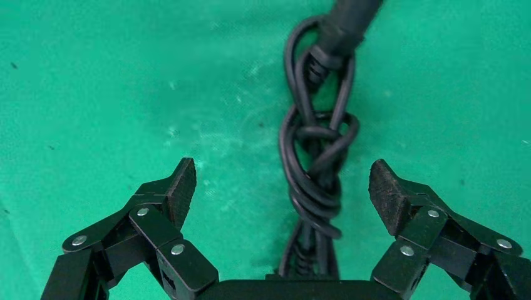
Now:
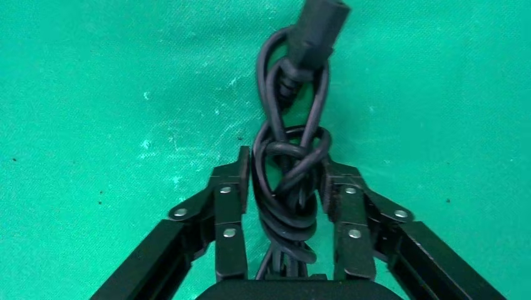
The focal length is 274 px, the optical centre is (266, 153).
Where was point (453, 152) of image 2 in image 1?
[468, 135]
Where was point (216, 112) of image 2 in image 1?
[239, 99]
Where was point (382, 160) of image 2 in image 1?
[399, 144]
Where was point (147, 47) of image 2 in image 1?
[171, 38]
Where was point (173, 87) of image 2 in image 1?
[197, 76]
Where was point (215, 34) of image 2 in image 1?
[237, 24]
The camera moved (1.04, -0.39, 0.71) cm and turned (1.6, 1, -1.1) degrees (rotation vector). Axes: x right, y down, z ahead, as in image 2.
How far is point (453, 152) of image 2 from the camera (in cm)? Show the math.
Match in image 1: (468, 135)
Lens distortion: small
With the camera's turn undone = (468, 135) rotated by (-1.6, -1, 1.1) degrees = (461, 147)
Shift in x = 461 − 453 = 8 px, too small to triangulate
Estimated depth ≈ 17.2 cm
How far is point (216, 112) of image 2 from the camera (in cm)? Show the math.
Match in image 1: (239, 99)
Lens distortion: small
With the camera's turn undone = (239, 99) rotated by (-1.6, -1, 1.1) degrees = (235, 106)
Shift in x = 235 − 216 = 19 px
Pixels from centre = 235 − 266 = -31 px
Depth = (focal length × move right − pixels from centre × move ahead) ÷ shift = (274 × 1.04 − (-31) × 0.71) ÷ 19 = (284.96 − (-22.01)) ÷ 19 = 306.97 ÷ 19 = 16.2 cm
